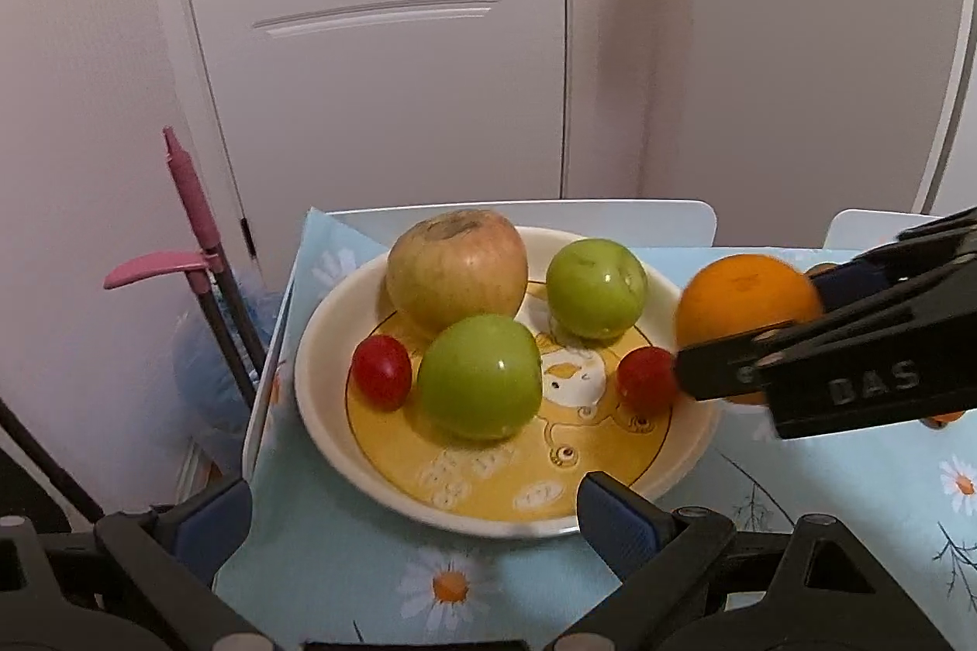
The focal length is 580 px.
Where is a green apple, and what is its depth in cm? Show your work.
Pixel: (480, 375)
Edges: (479, 315), (479, 440)
Span in the image = 440 - 315 = 125 px
Real span ≈ 5.3 cm
Depth = focal length × real span / span in the image = 580 × 5.3 / 125 = 24.6 cm
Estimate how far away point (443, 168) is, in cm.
125.6
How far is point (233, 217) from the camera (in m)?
1.336
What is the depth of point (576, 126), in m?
1.171
